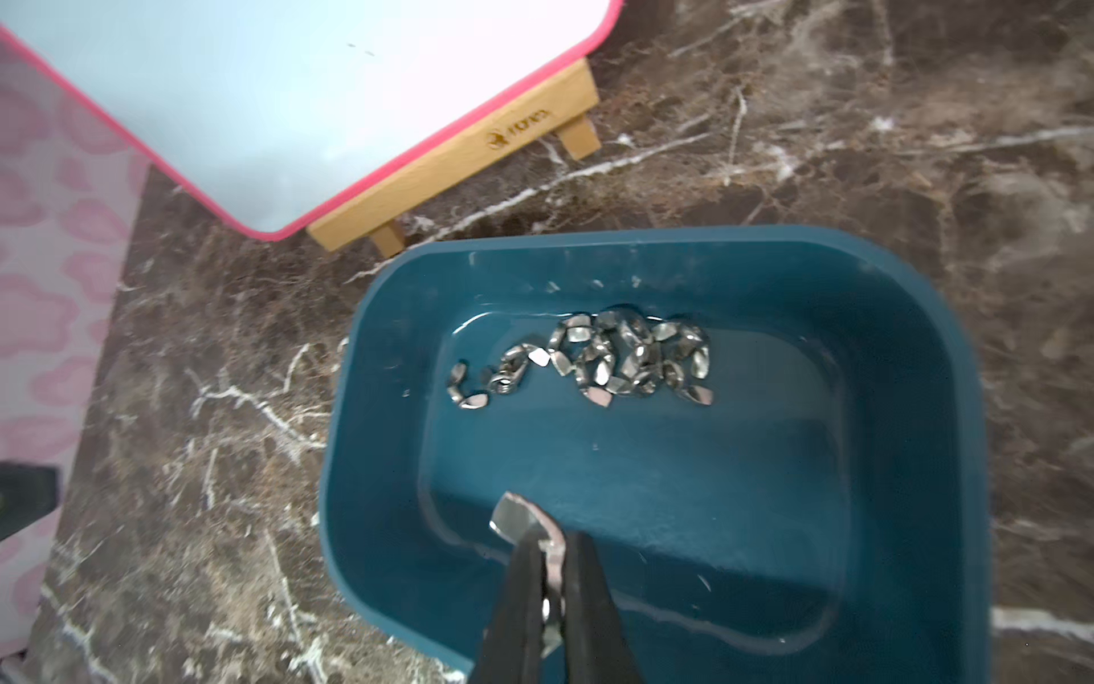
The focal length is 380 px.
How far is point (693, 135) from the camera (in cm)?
21.8
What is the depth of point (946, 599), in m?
0.105
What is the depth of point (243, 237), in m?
0.385
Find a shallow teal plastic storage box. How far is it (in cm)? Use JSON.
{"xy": [784, 514], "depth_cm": 16.8}
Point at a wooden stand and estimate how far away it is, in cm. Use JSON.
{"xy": [552, 108], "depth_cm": 19.5}
